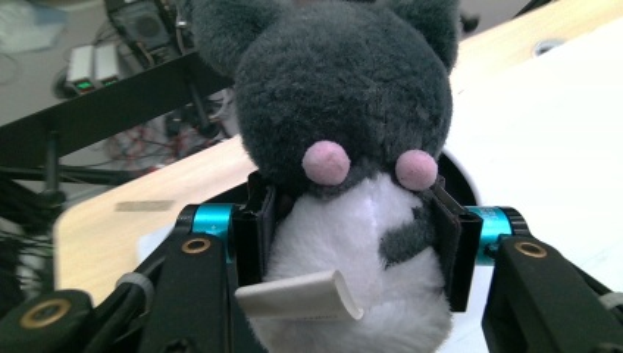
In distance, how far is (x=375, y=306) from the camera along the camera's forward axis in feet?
0.243

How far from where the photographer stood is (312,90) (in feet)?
0.247

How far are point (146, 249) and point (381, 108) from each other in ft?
1.004

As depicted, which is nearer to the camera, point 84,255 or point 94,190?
point 84,255

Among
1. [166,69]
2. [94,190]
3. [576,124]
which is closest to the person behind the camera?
[166,69]

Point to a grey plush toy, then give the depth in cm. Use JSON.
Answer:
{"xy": [346, 111], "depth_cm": 7.6}

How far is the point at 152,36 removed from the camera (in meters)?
1.158

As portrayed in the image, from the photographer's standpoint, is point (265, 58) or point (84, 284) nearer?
point (265, 58)

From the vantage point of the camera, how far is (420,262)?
0.080 meters

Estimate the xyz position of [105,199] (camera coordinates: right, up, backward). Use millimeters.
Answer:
(-236, -26, -361)

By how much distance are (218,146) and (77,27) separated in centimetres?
170.6

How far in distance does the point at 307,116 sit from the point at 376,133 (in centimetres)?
1.7

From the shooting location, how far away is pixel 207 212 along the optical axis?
0.084m

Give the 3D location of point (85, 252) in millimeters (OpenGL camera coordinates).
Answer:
(-235, -79, -329)

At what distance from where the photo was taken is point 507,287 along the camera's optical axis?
6.6 centimetres

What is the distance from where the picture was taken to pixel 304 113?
7.7 cm

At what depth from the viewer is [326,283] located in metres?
0.062

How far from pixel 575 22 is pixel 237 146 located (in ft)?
1.615
